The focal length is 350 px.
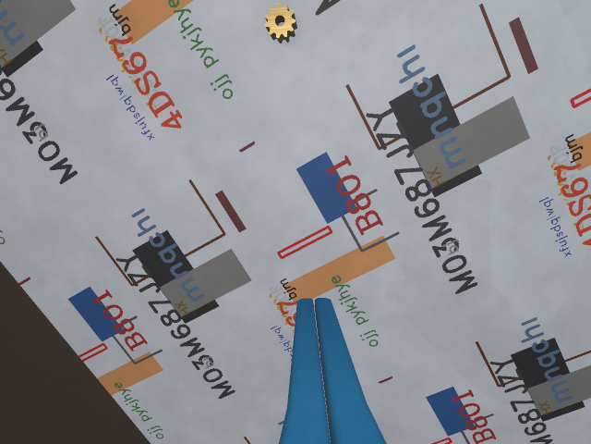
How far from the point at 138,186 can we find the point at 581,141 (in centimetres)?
41.9

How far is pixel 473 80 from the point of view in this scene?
0.30m

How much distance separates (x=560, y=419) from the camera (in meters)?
0.40

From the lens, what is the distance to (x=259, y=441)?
0.44 m

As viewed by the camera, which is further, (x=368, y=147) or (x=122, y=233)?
(x=122, y=233)

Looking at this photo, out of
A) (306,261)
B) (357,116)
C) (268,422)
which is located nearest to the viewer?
(357,116)

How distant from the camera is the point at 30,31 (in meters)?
0.32

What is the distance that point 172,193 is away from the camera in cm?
35.3

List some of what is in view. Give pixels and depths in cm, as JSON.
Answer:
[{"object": "gear", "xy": [278, 18], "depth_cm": 29.1}]

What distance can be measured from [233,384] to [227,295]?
11.6 cm

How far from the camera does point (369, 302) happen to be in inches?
14.65

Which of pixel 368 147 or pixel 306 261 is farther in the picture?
pixel 306 261

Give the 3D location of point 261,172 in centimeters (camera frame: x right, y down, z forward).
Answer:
(-3.3, -4.8, 34.1)

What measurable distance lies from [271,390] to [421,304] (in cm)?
20.1

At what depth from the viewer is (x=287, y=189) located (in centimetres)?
34.4

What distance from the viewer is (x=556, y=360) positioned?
0.38 metres

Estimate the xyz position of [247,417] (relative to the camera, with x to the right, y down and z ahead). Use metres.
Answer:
(-0.058, 0.238, 0.426)

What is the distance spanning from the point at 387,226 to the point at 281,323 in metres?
0.16
